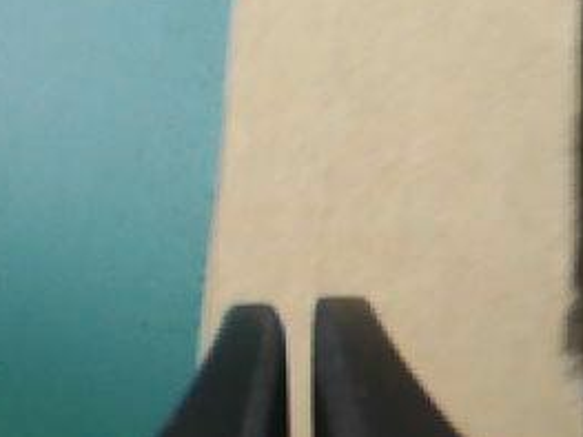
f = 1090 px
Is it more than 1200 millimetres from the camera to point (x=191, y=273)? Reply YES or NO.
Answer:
NO
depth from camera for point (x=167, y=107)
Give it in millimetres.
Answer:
around 539 millimetres
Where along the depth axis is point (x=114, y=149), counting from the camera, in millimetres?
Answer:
around 553 millimetres
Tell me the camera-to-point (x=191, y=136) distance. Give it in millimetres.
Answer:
around 528 millimetres
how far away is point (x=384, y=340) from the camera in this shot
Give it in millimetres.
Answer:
around 106 millimetres
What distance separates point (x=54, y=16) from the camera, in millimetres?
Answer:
around 590 millimetres
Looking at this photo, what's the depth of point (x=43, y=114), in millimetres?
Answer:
around 583 millimetres
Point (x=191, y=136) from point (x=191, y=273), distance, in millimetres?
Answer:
around 66 millimetres
